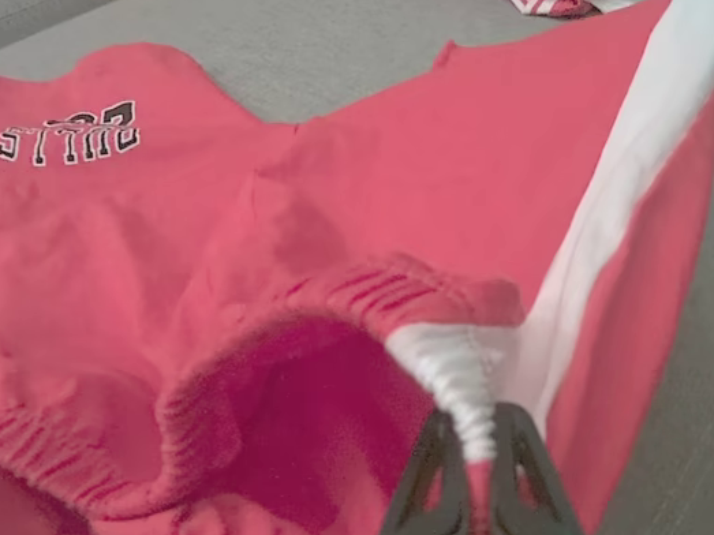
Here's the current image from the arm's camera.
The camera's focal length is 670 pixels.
Q: What is the depth value of the spot at pixel column 496, row 232 (millimeters)? No need to be exact.
A: around 233 mm
Q: How far would I have to move to get from the shorts near column 150, row 216 to the spot at pixel column 496, row 232 in a straight line (millimeters)? No need to be exact.
A: around 135 mm
Q: Let me know the depth of the shorts near column 150, row 216. Use millimeters. No need to be exact.
A: around 280 mm
Q: What's the distance to the spot at pixel column 322, row 234 from the camera position (millimeters)? No need to be exact.
A: around 253 mm
Q: For this photo, is the spot at pixel column 154, row 19 or the spot at pixel column 107, row 472 closer to the camera?
A: the spot at pixel column 107, row 472
Q: please estimate depth for the spot at pixel column 369, row 47
Use millimeters. No need to be exact.
A: around 389 mm
Q: Give me the range from the camera to the spot at pixel column 505, row 120. Use millimeters. No need to be exact.
A: around 278 mm
Q: what is distance between the spot at pixel column 154, row 19 and the spot at pixel column 505, row 120
Use millimeters. No need to be exact.
A: around 267 mm
